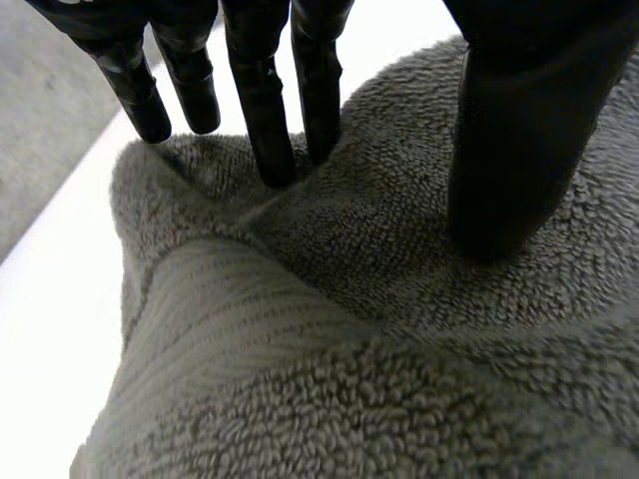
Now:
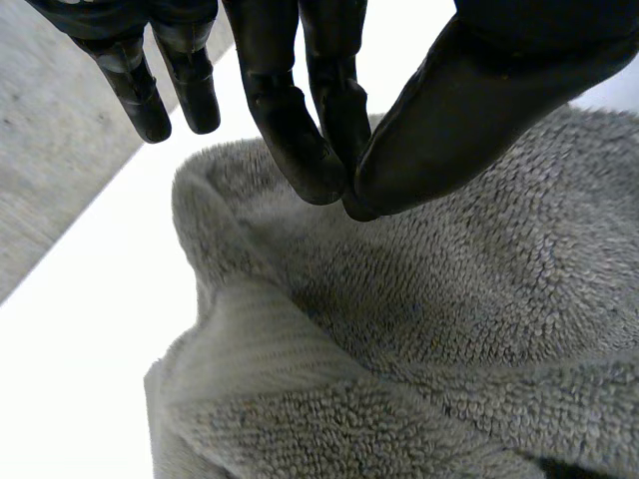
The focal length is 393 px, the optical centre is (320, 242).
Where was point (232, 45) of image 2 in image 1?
hidden
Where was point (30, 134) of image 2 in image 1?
out of view
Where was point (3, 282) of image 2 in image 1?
out of view
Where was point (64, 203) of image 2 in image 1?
out of view
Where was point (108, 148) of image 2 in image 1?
[2, 213]
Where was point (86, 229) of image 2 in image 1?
out of view
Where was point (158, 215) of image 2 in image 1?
[61, 290]
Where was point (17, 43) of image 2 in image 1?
out of view
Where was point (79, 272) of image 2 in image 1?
out of view
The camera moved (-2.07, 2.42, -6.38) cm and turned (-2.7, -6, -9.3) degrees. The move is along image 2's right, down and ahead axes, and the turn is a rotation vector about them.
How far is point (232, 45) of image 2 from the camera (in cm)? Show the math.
Match in image 1: hidden, so can't triangulate
Estimated depth ≈ 89.6 cm
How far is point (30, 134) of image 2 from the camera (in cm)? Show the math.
Match in image 1: out of view, so can't triangulate
Estimated depth ≈ 56.6 cm
